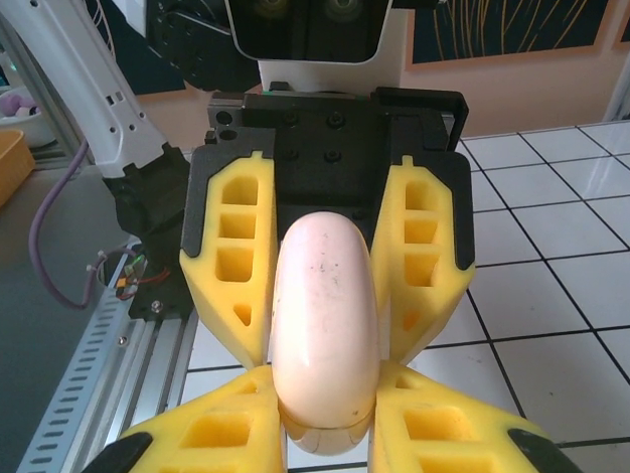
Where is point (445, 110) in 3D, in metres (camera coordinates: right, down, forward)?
(0.049, -0.047, 0.148)

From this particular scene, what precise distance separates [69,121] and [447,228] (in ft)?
2.668

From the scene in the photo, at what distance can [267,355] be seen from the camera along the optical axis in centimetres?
10.8

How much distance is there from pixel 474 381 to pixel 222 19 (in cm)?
34.2

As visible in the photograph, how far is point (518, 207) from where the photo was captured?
53.2cm

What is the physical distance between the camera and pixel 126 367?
0.399 metres

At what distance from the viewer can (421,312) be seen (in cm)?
10.9

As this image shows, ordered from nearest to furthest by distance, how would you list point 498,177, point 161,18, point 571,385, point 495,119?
1. point 161,18
2. point 571,385
3. point 498,177
4. point 495,119

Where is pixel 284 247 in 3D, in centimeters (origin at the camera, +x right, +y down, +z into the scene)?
(-0.7, 0.2, 9.0)

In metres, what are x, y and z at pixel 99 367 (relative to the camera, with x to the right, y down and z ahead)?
(-0.221, 0.134, 0.402)

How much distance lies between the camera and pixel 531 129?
0.760m

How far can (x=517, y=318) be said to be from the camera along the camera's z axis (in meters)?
0.398

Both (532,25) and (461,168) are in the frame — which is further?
(532,25)

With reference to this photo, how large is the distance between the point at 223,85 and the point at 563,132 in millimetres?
651

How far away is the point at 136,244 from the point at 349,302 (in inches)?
21.43

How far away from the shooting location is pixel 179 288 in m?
0.463

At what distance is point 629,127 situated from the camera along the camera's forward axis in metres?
0.663

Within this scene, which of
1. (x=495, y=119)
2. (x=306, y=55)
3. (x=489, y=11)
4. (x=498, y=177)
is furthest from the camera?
(x=495, y=119)

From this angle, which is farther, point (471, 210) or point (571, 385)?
point (571, 385)

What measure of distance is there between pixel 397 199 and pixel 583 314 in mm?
376

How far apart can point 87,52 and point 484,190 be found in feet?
1.648

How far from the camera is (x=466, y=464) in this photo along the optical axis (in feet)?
0.186
